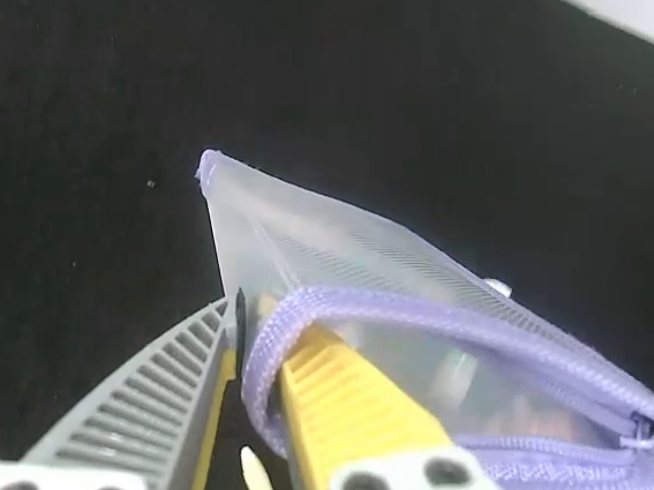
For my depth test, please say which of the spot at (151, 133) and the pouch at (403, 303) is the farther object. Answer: The spot at (151, 133).
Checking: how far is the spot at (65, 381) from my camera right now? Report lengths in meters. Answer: About 0.264 meters.
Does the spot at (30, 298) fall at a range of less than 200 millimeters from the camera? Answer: No.
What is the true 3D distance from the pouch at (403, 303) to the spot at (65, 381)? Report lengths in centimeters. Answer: About 21.0 centimeters.
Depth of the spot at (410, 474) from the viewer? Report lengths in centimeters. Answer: About 7.7 centimeters.
